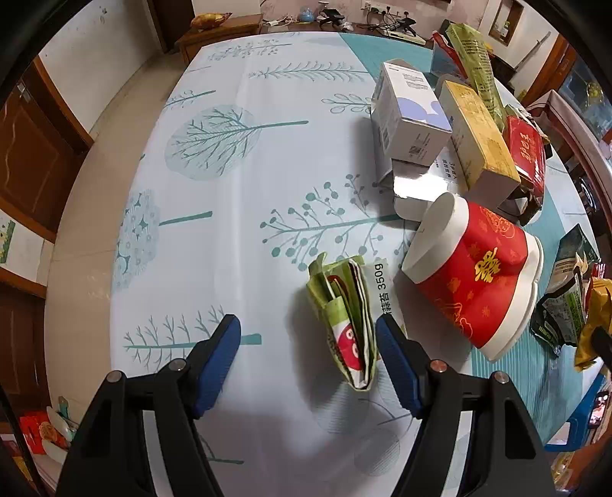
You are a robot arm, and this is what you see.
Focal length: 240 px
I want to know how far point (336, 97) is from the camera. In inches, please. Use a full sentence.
Point (336, 97) has a depth from the camera of 7.5 inches.
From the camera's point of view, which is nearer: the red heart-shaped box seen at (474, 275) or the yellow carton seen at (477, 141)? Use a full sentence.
Looking at the red heart-shaped box seen at (474, 275) and the yellow carton seen at (477, 141), the camera sits closer to the red heart-shaped box.
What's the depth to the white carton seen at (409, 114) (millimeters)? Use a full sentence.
From where the picture was taken, the white carton seen at (409, 114) is about 107 millimeters away.
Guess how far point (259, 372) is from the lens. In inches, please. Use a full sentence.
The estimated depth of point (259, 372) from the camera is 4.6 inches.
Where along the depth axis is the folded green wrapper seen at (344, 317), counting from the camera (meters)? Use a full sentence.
From the lens, the folded green wrapper seen at (344, 317) is about 0.100 meters away.
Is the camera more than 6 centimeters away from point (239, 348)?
Yes.
